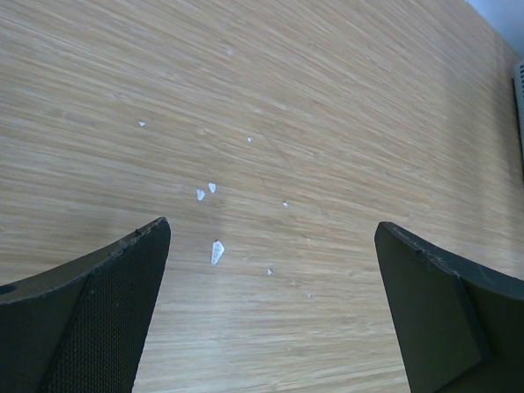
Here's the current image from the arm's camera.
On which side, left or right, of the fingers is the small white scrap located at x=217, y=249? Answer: Left.
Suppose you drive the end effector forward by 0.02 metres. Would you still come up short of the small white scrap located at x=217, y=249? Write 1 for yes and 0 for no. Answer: 1
